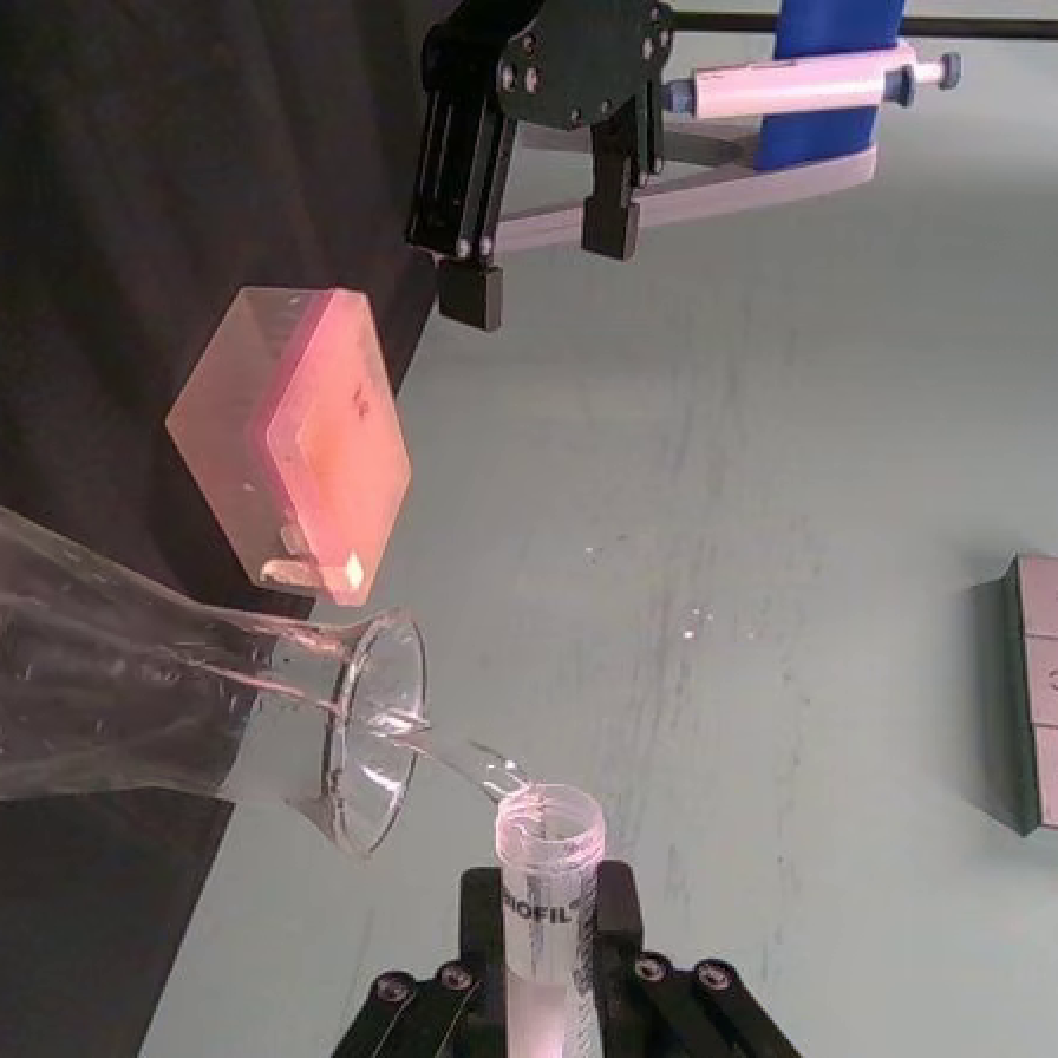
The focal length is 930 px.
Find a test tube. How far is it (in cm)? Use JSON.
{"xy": [551, 832], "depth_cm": 14.8}
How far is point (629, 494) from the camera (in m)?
0.95
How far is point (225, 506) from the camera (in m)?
0.38
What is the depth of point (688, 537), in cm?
91.9
